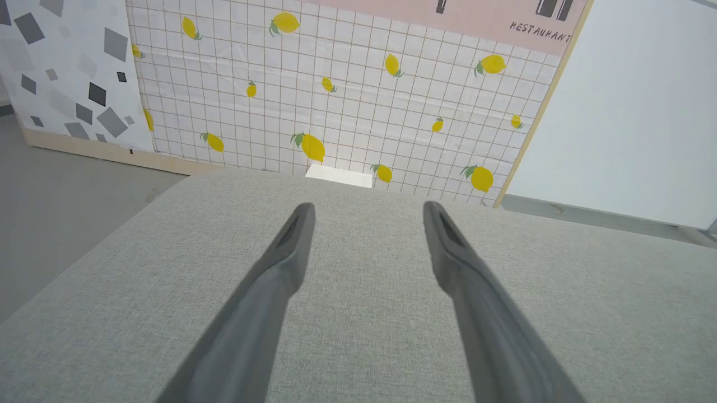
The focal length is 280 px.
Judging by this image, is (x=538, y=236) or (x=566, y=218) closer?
(x=538, y=236)

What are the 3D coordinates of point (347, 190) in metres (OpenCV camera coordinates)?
(-0.016, -0.002, 0.438)

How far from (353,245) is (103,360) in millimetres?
227

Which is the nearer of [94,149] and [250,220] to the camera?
[250,220]

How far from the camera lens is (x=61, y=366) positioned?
6.76 inches

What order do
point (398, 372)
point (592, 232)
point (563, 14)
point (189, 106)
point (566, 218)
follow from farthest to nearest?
1. point (566, 218)
2. point (189, 106)
3. point (563, 14)
4. point (592, 232)
5. point (398, 372)

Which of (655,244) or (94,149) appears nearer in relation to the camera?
(655,244)

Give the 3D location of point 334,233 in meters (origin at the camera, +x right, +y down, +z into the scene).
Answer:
(-0.027, 0.051, 0.331)

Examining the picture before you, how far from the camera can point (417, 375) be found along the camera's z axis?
201 mm

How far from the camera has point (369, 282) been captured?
27.1 cm

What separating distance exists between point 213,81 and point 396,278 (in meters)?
0.874

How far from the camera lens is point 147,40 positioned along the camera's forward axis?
0.806m

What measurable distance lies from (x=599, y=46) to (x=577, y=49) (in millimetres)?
71

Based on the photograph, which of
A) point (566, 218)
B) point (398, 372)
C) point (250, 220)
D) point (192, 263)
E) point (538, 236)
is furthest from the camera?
point (566, 218)

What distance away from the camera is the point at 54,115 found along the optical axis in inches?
37.57

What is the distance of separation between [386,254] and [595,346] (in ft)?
0.689

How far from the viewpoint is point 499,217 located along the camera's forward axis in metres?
0.430

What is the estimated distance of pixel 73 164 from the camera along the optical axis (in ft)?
3.306

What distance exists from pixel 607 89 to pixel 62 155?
207.0 centimetres

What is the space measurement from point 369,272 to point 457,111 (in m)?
0.723

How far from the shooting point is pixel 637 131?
100.7 cm

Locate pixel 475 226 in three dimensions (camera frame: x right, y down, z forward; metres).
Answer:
(0.169, 0.051, 0.392)

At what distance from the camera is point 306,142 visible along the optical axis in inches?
37.05
